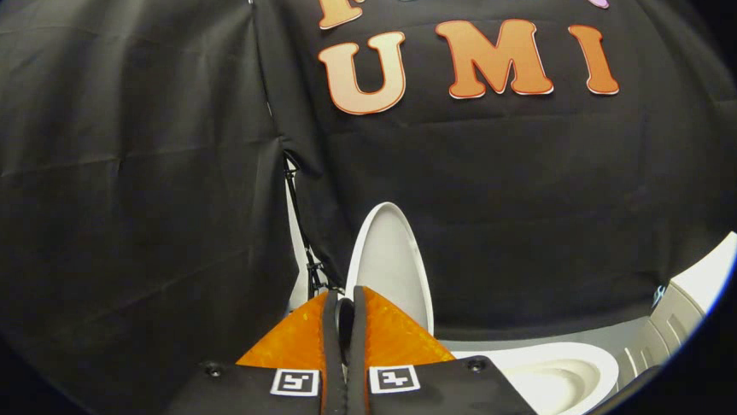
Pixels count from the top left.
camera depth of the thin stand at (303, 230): 54.3 inches
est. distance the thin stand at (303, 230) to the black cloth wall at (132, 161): 35.9 inches
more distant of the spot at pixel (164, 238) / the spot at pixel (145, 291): The spot at pixel (164, 238)
